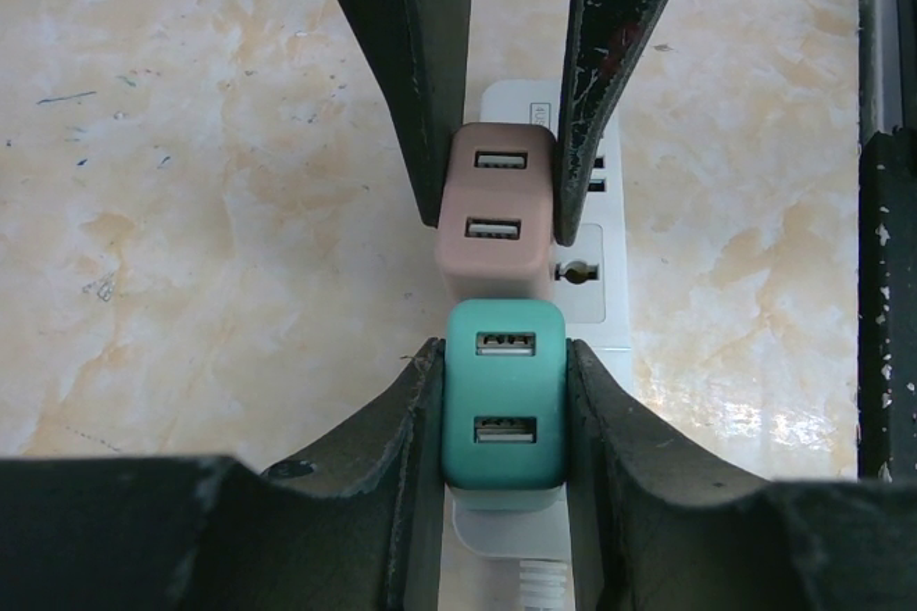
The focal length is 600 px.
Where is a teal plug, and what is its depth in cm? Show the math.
Location: (503, 450)
Edges: (503, 300), (503, 490)
Span in the image = 490 - 300 = 190 px
Real span: about 3.9 cm
Distance from the camera = focal length * real span / span in the image = 600 * 3.9 / 190 = 12.3 cm
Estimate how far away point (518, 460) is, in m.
0.115
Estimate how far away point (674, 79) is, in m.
0.257
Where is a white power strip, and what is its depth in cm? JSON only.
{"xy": [528, 535], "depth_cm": 17.4}
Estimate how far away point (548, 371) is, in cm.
12.2
